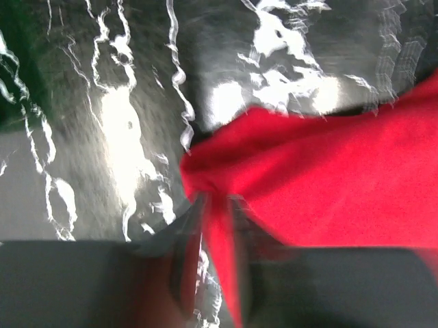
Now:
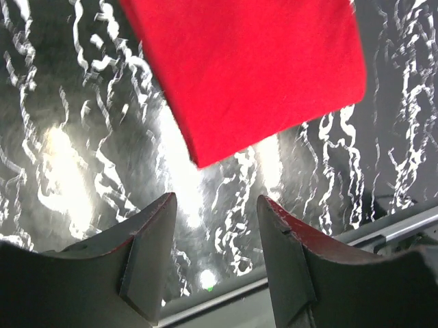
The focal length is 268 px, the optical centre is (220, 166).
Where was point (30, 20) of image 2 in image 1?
[75, 213]
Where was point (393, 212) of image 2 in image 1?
out of view
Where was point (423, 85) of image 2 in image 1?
out of view
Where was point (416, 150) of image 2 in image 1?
out of view
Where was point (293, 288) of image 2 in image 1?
on the gripper
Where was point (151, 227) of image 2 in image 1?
on the gripper
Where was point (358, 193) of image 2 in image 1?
out of view
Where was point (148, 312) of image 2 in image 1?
on the gripper
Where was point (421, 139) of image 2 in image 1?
out of view
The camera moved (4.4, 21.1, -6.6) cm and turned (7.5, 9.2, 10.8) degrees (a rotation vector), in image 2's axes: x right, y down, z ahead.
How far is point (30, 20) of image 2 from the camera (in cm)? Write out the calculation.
Match in image 1: (75, 213)
Lens distortion: small
Without the rotation = (75, 213) rotated by (-7.5, -9.2, -10.8) degrees = (23, 293)
Shift in y = 293 − 20 = 273 px
Pixels from centre = 293 − 166 = 127 px
Depth = (focal length × move down − pixels from centre × move ahead) / shift = (268 × 21.1 − 127 × (-6.6)) / 273 = (5654.8 − (-838.2)) / 273 = 6493 / 273 = 23.8 cm
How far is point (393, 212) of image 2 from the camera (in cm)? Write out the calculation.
Match in image 1: out of view, so can't triangulate
Estimated depth ≈ 47.3 cm
